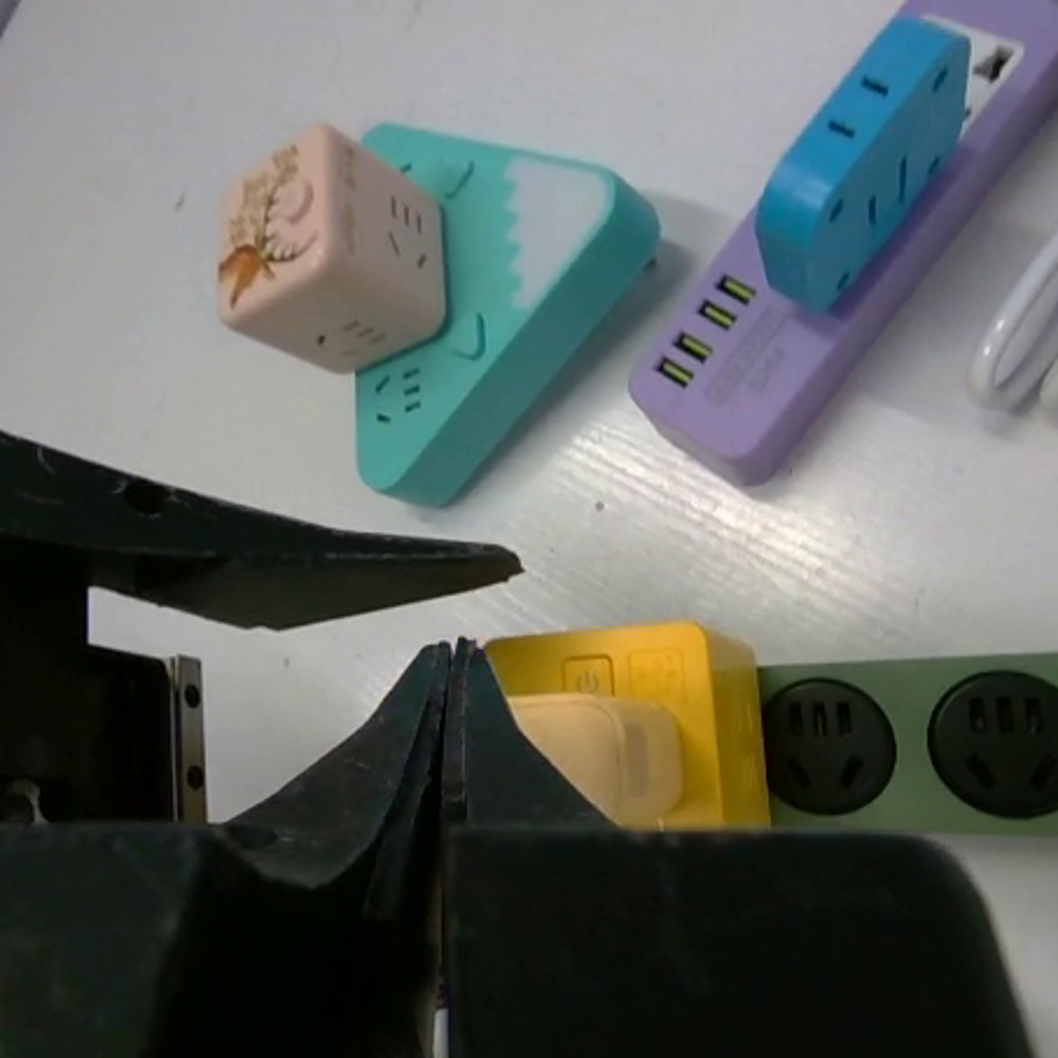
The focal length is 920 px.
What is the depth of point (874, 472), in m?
0.284
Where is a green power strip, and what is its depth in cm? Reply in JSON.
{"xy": [1045, 746], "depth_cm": 22.5}
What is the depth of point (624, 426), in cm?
32.4
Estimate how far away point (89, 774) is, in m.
0.193
